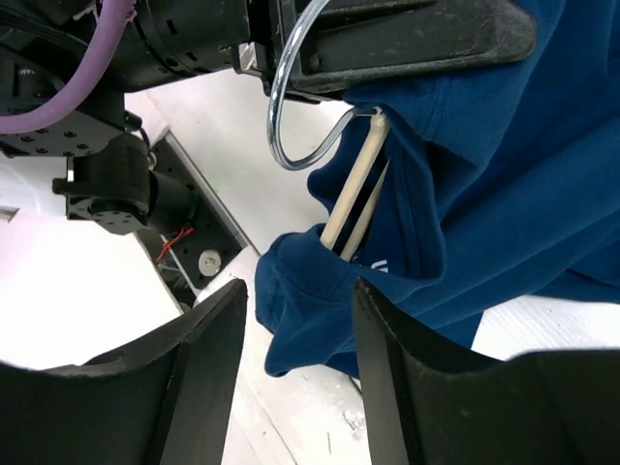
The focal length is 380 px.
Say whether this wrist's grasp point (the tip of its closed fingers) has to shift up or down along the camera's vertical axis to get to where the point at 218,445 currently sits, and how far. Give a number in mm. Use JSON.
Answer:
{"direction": "down", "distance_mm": 39}

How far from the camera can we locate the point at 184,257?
445 millimetres

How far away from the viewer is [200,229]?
1.447 feet

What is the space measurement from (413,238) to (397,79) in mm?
77

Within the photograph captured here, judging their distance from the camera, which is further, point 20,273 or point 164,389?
point 20,273

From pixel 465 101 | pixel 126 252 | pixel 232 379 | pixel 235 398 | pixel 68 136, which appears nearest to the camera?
pixel 232 379

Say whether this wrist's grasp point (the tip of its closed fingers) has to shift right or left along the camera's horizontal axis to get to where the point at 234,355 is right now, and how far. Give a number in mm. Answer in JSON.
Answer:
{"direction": "left", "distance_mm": 20}

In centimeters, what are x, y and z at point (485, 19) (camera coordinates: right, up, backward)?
(6.0, 7.4, -12.9)

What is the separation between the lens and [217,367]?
0.104 meters

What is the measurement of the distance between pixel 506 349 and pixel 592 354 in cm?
29.8

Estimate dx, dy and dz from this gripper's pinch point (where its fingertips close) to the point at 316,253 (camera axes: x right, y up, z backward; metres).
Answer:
(0.007, 0.011, -0.030)

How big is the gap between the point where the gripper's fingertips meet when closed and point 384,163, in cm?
7.7

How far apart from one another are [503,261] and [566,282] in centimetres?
8.1

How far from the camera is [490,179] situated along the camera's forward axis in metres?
0.244

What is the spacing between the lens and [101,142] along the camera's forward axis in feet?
0.760

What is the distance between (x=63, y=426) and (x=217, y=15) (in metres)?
0.163

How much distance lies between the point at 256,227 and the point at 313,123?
0.125m

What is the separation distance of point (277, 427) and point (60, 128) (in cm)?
30.7

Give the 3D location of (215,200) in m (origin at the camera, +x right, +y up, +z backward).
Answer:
(-0.111, 0.041, -0.443)

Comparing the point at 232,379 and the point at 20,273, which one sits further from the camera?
the point at 20,273

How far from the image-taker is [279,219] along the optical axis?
0.401 meters

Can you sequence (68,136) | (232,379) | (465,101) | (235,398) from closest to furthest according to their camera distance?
1. (232,379)
2. (465,101)
3. (68,136)
4. (235,398)

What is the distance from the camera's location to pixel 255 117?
17.22 inches

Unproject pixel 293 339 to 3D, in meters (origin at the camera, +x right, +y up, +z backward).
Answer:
(-0.010, -0.056, -0.207)

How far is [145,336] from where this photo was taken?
3.58 inches

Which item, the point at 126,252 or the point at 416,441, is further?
the point at 126,252

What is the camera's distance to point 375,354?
0.095 metres
